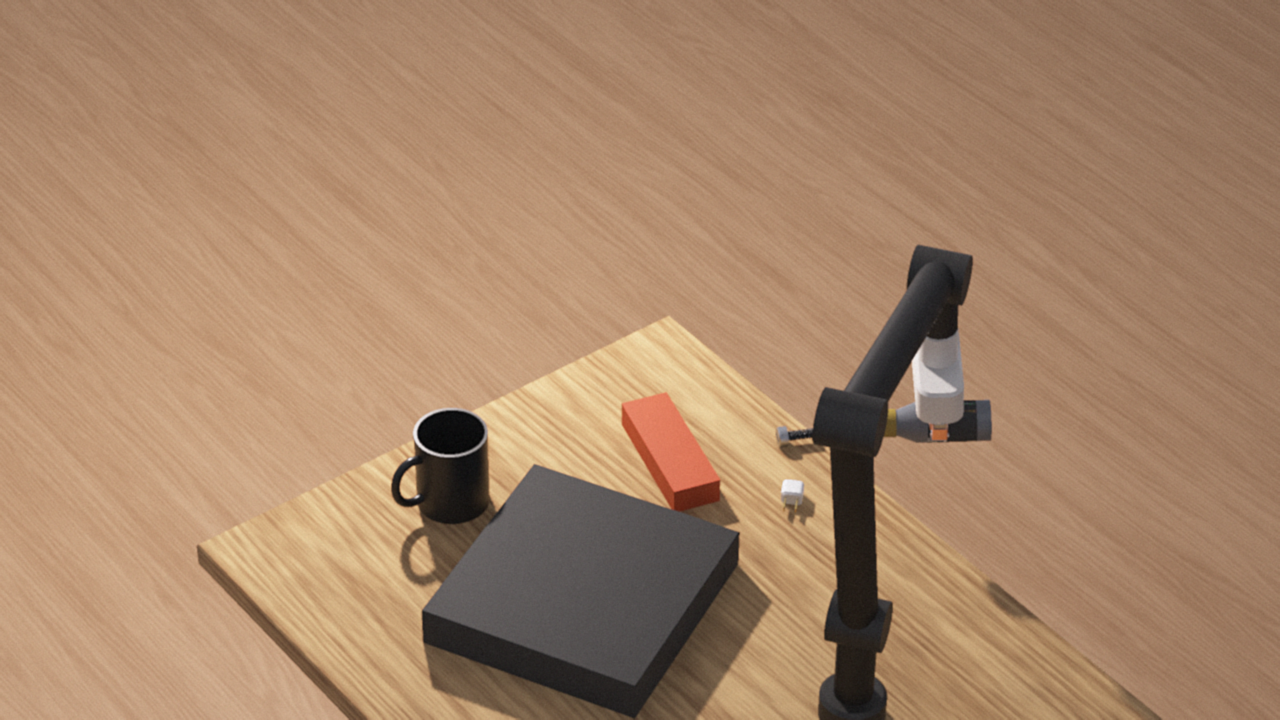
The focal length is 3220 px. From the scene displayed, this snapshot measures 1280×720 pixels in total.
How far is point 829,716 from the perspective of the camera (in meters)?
3.192

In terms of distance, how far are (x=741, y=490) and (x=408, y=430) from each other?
47.67 inches

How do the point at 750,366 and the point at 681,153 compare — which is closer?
the point at 750,366

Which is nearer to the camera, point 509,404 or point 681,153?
point 509,404

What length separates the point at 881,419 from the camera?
9.296ft

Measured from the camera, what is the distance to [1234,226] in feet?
16.374

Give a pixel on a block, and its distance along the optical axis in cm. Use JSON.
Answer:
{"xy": [670, 452], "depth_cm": 348.0}

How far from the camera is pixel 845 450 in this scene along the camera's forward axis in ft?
9.343

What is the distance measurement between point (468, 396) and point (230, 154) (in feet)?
2.327

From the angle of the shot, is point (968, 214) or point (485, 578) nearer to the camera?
point (485, 578)

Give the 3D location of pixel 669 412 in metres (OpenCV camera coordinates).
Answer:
(0.032, 0.058, 3.531)

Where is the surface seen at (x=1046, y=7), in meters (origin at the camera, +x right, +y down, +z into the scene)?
(0.688, -0.597, 5.451)

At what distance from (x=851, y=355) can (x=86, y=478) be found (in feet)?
3.689

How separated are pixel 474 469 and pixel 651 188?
1709 mm

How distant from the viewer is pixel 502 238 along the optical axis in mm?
4951

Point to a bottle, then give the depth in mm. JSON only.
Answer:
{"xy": [957, 430], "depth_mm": 3365}

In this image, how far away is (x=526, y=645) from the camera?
323.1cm

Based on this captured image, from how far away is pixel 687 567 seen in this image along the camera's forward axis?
332.0 centimetres

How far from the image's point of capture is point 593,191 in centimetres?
504.5
